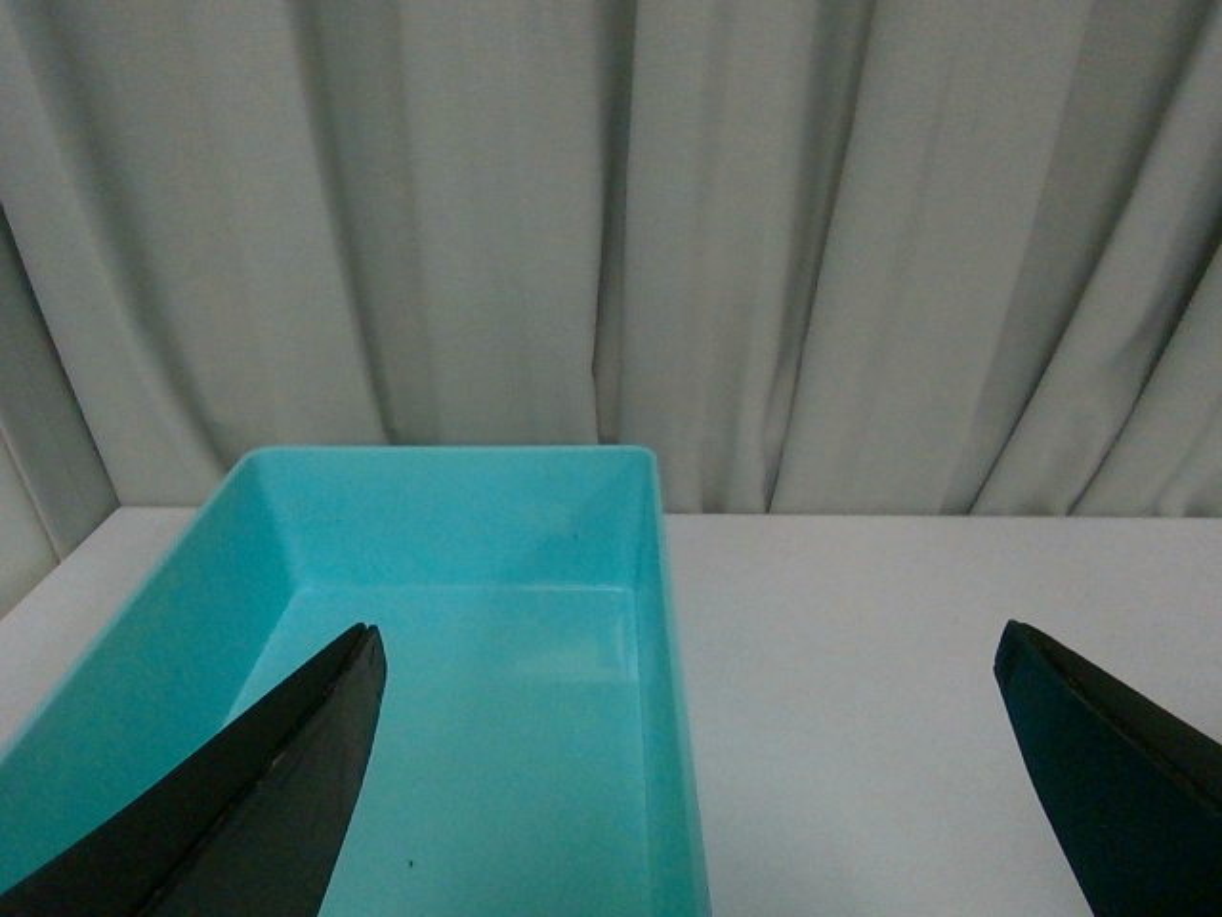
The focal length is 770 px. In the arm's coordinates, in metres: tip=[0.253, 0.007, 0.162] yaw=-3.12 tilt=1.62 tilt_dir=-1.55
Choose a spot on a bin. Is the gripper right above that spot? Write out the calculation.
Bin: pixel (657, 575)
Spot straight below the gripper: below the picture
Error right in the picture ≈ 0.018 m
Error up in the picture ≈ 0.219 m
Picture right, in the arm's axes = (cos(yaw), sin(yaw)) = (cos(-3.12), sin(-3.12)) = (-1.000, -0.022)
Picture up, in the arm's axes = (-sin(yaw), cos(yaw)) = (0.022, -1.000)
Move = error right × picture right + error up × picture up = 0.018 × (-1.000, -0.022) + 0.219 × (0.022, -1.000) = (-0.013, -0.219) m
Target = tip + move = (0.253, 0.007) + (-0.013, -0.219) = (0.240, -0.212) m
Length of the move = √((-0.013)² + (-0.219)²) = 0.219 m
Lined up (within 0.02 m)? 0.219 ≥ 0.02, so no
